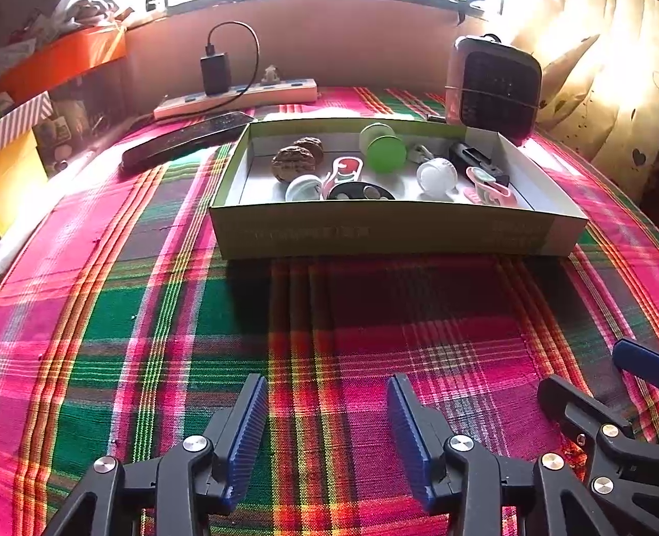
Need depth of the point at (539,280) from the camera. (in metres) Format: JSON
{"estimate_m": 0.172}
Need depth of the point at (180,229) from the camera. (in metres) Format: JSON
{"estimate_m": 0.204}
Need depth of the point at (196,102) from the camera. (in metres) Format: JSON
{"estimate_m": 0.406}
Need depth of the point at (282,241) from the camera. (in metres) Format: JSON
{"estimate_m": 0.168}
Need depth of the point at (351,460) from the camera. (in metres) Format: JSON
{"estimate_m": 0.102}
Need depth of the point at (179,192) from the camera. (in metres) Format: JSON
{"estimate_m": 0.242}
